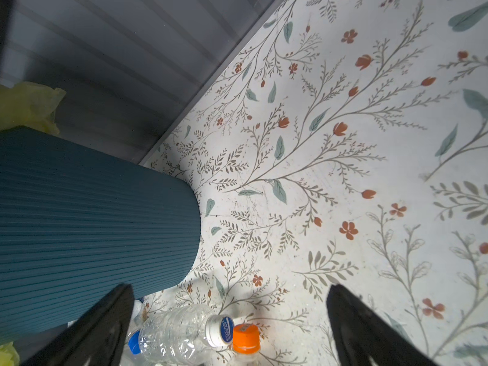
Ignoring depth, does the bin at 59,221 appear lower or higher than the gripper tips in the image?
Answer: Higher
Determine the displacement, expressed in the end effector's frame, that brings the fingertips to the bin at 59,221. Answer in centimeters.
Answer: left by 16.2; down by 3.6; forward by 9.9
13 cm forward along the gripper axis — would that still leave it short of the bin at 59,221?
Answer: No
